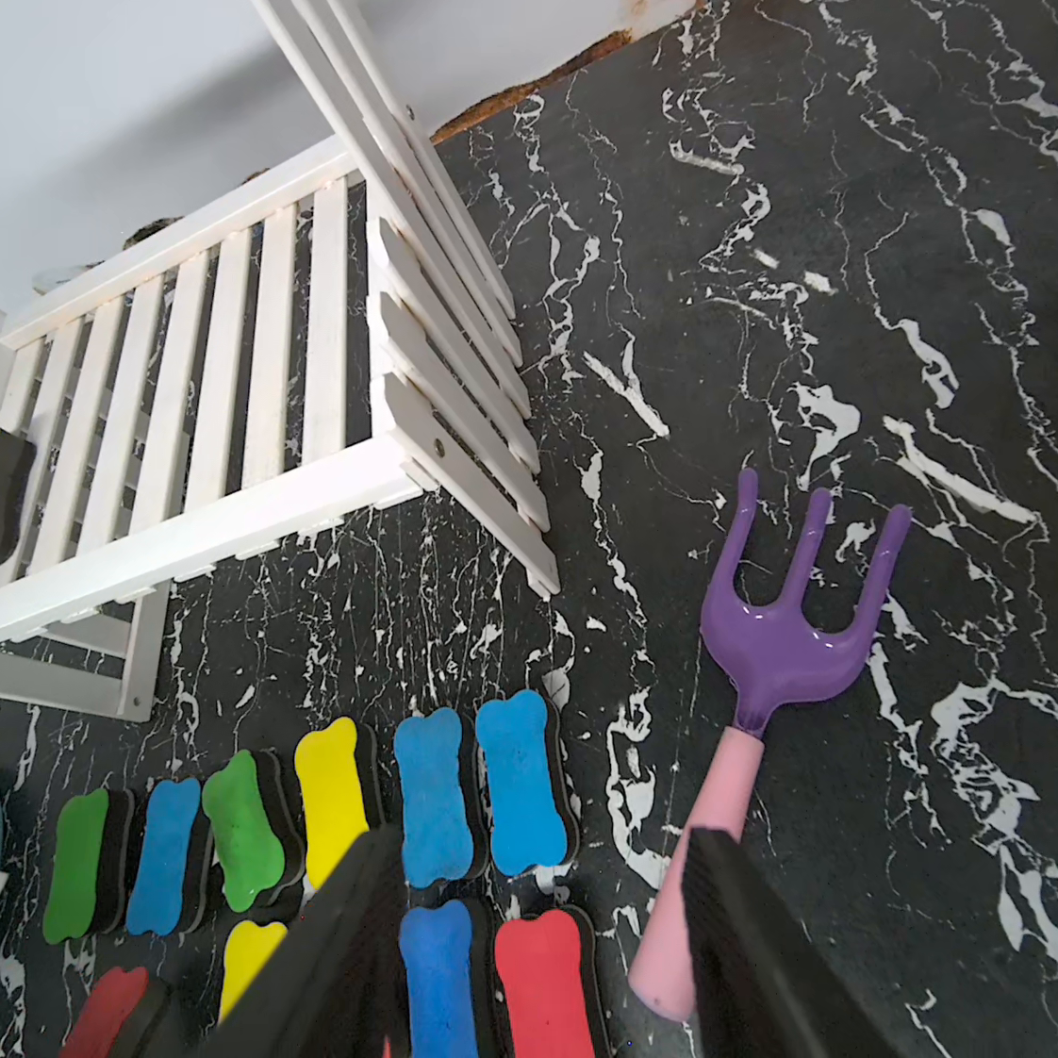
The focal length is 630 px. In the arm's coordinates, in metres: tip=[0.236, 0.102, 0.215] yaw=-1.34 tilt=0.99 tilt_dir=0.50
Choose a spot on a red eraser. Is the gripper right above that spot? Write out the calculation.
Red eraser: pixel (543, 950)
Spot straight below the gripper: (730, 856)
Offset right in the image ~ -0.075 m
Offset up in the image ~ -0.033 m
Image right, in the arm's axes = (cos(yaw), sin(yaw)) = (cos(-1.34), sin(-1.34)) = (0.229, -0.973)
Image up, in the arm's axes = (-sin(yaw), cos(yaw)) = (0.973, 0.229)
Move = offset right * image right + offset up * image up = -0.075 * (0.229, -0.973) + (-0.033) * (0.973, 0.229) = (-0.049, 0.065) m
New position = tip + move = (0.236, 0.102) + (-0.049, 0.065) = (0.187, 0.167) m
Length of the move = sqrt((-0.049)**2 + 0.065**2) = 0.081 m
Lined up (within 0.02 m)? 0.081 >= 0.02, so no
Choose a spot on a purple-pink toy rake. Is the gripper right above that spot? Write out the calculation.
Purple-pink toy rake: pixel (788, 663)
Spot straight below the gripper: (730, 856)
Offset right in the image ~ 0.035 m
Offset up in the image ~ 0.070 m
Image right, in the arm's axes = (cos(yaw), sin(yaw)) = (cos(-1.34), sin(-1.34)) = (0.229, -0.973)
Image up, in the arm's axes = (-sin(yaw), cos(yaw)) = (0.973, 0.229)
Move = offset right * image right + offset up * image up = 0.035 * (0.229, -0.973) + 0.070 * (0.973, 0.229) = (0.076, -0.018) m
New position = tip + move = (0.236, 0.102) + (0.076, -0.018) = (0.312, 0.084) m
Length of the move = sqrt(0.076**2 + (-0.018)**2) = 0.078 m
Lined up (within 0.02 m)? 0.078 >= 0.02, so no
